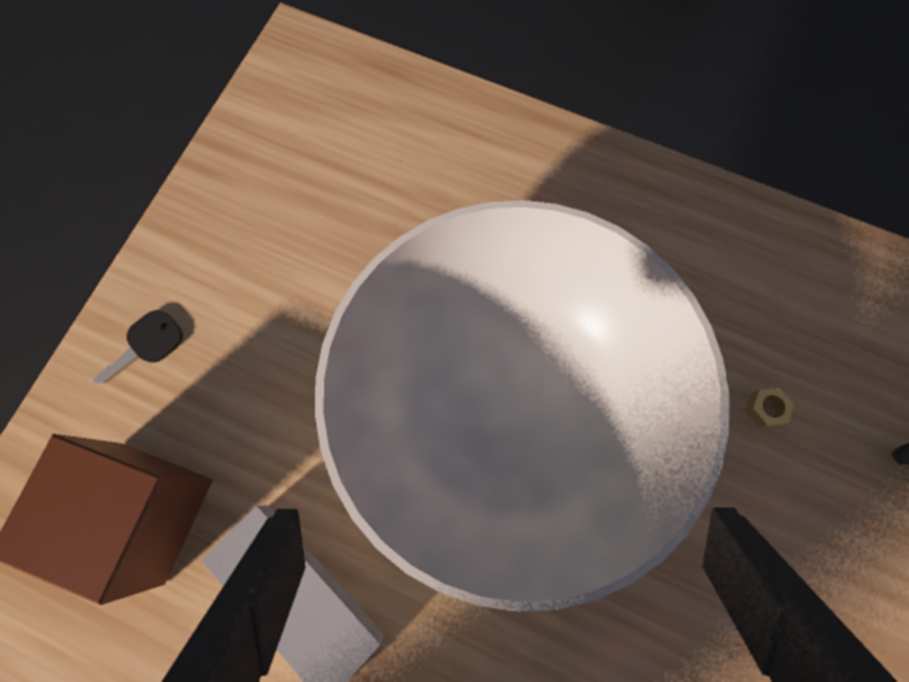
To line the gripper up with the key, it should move 0.161 m left and 0.001 m up.
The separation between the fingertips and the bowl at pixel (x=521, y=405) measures 0.122 m.
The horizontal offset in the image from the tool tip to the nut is 0.135 m right.
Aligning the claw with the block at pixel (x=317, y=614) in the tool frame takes 0.068 m left and 0.087 m down.
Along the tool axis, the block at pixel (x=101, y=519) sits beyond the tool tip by 0.056 m.
